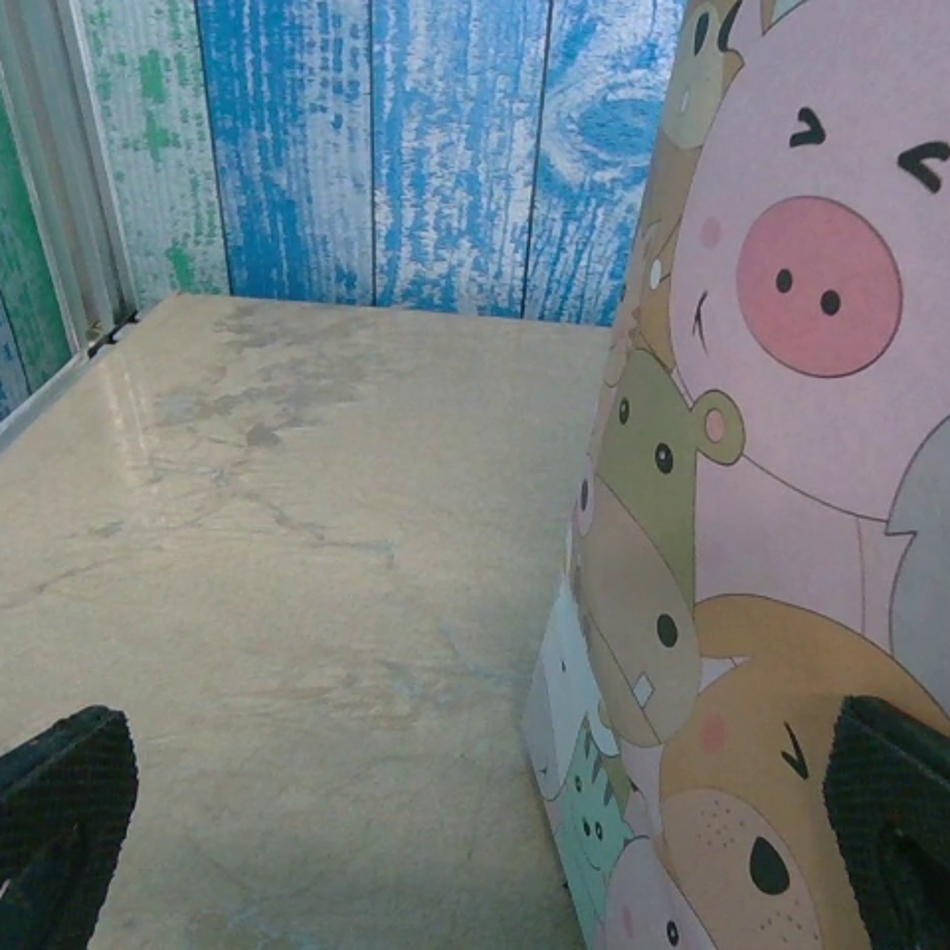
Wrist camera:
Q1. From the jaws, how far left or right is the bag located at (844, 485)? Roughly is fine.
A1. Should be 4 centimetres right.

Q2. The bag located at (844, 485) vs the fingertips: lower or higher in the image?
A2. In the image, the bag located at (844, 485) appears higher than the fingertips.

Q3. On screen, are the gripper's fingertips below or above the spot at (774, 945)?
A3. In the image, the gripper's fingertips are above the spot at (774, 945).

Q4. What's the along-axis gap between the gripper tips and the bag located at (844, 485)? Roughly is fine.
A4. Roughly 1 centimetre.

